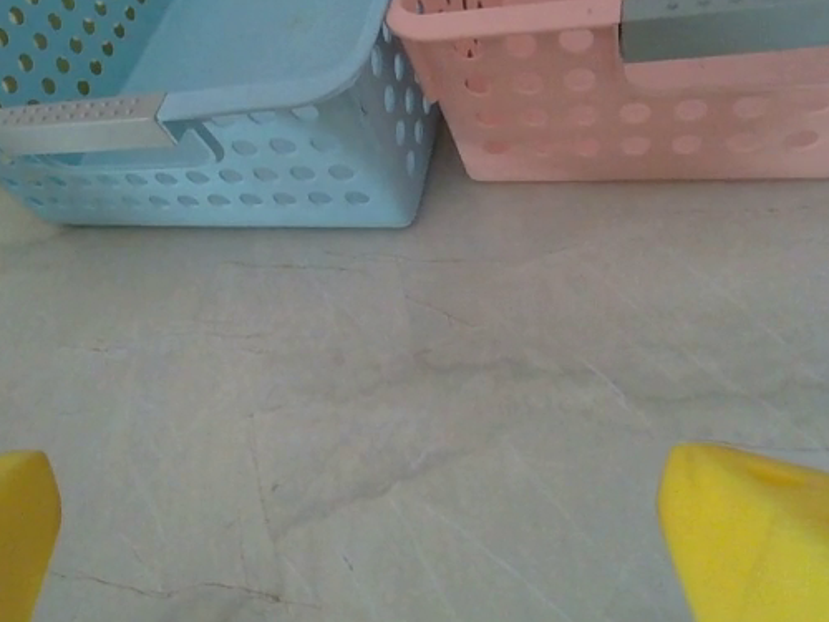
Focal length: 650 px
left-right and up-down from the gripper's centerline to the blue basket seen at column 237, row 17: Left: 2.5 inches, up: 0.8 inches
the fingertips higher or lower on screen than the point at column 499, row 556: Higher
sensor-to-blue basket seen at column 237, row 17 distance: 14.4 inches
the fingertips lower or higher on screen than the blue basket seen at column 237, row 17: Lower
